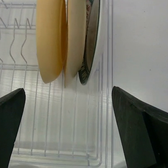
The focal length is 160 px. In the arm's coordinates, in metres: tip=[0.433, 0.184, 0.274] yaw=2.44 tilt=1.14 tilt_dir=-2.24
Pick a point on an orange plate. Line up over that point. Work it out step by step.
Orange plate: pixel (50, 31)
Where the gripper would land: (79, 105)
Offset right in the picture: about -0.028 m
Offset up in the picture: about 0.084 m
Picture right, in the arm's axes = (cos(yaw), sin(yaw)) = (cos(2.44), sin(2.44)) = (-0.764, 0.645)
Picture up, in the arm's axes = (-sin(yaw), cos(yaw)) = (-0.645, -0.764)
Move = offset right * picture right + offset up * picture up = -0.028 * (-0.764, 0.645) + 0.084 * (-0.645, -0.764) = (-0.033, -0.082) m
Target = tip + move = (0.433, 0.184) + (-0.033, -0.082) = (0.400, 0.102) m
Distance to move = sqrt((-0.033)^2 + (-0.082)^2) = 0.088 m
Lined up to begin with (within 0.02 m)? 0.088 >= 0.02, so no
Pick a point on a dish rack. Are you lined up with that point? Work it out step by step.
Dish rack: pixel (3, 77)
Where the gripper would land: (79, 105)
Offset right in the picture: about -0.189 m
Offset up in the picture: about 0.072 m
Picture right, in the arm's axes = (cos(yaw), sin(yaw)) = (cos(2.44), sin(2.44)) = (-0.764, 0.645)
Picture up, in the arm's axes = (-sin(yaw), cos(yaw)) = (-0.645, -0.764)
Move = offset right * picture right + offset up * picture up = -0.189 * (-0.764, 0.645) + 0.072 * (-0.645, -0.764) = (0.098, -0.177) m
Target = tip + move = (0.433, 0.184) + (0.098, -0.177) = (0.531, 0.007) m
Distance to move = sqrt(0.098^2 + (-0.177)^2) = 0.202 m
Lined up (within 0.02 m)? 0.202 >= 0.02, so no
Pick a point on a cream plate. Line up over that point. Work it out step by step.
Cream plate: pixel (75, 31)
Where the gripper would land: (79, 105)
Offset right in the picture: about 0.005 m (measured parallel to the ground, though from here the point appears left of the landing spot)
Offset up in the picture: about 0.083 m
Picture right, in the arm's axes = (cos(yaw), sin(yaw)) = (cos(2.44), sin(2.44)) = (-0.764, 0.645)
Picture up, in the arm's axes = (-sin(yaw), cos(yaw)) = (-0.645, -0.764)
Move = offset right * picture right + offset up * picture up = 0.005 * (-0.764, 0.645) + 0.083 * (-0.645, -0.764) = (-0.057, -0.060) m
Target = tip + move = (0.433, 0.184) + (-0.057, -0.060) = (0.376, 0.124) m
Distance to move = sqrt((-0.057)^2 + (-0.060)^2) = 0.083 m
Lined up to begin with (within 0.02 m)? 0.083 >= 0.02, so no
